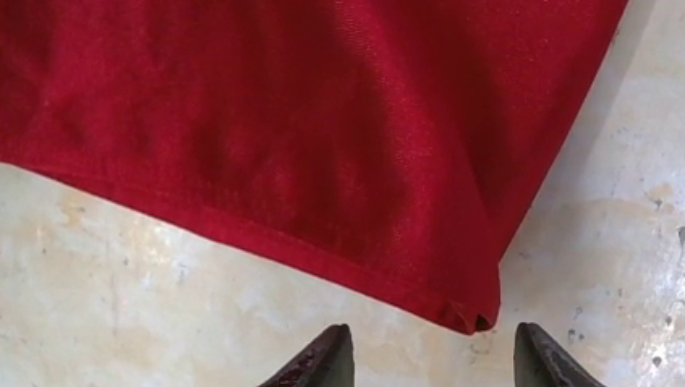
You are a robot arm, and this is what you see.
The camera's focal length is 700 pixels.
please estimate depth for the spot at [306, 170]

The z-distance from the camera to the spot at [306, 170] is 20 cm.

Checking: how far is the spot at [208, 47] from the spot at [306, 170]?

The spot at [306, 170] lies at a distance from the spot at [208, 47] of about 4 cm.

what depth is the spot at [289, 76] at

The spot at [289, 76] appears at a camera distance of 20 cm.

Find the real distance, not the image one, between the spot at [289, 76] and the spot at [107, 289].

From the spot at [289, 76] to the spot at [107, 289] it is 9 cm.

